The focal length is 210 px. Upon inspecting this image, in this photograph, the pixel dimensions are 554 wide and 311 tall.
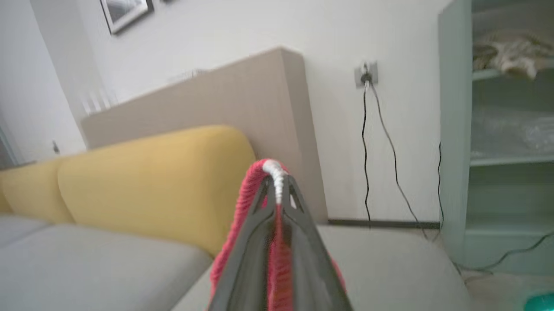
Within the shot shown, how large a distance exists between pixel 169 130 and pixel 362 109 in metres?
0.929

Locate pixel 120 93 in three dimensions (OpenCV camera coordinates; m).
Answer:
(-1.146, -0.525, 1.512)

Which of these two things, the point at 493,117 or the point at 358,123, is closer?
the point at 493,117

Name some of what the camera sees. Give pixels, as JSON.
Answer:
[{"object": "garment", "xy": [277, 181]}]

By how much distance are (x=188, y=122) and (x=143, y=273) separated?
661mm

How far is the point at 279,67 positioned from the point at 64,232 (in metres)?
1.218

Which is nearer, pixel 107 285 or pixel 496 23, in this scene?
pixel 107 285

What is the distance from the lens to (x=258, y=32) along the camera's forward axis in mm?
996

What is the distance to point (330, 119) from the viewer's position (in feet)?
3.251

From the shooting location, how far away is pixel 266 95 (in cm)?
80.0

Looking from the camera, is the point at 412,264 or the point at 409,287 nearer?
the point at 409,287

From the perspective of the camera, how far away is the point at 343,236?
1.733 feet

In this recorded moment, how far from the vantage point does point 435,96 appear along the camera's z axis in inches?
31.55

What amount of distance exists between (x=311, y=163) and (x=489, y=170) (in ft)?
2.315

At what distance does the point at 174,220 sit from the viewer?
2.419 ft

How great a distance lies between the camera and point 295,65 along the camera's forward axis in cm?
86.5

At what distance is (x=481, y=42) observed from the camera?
64.0 cm

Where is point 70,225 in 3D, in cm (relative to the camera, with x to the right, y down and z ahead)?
(-105.2, 31.1, 103.1)
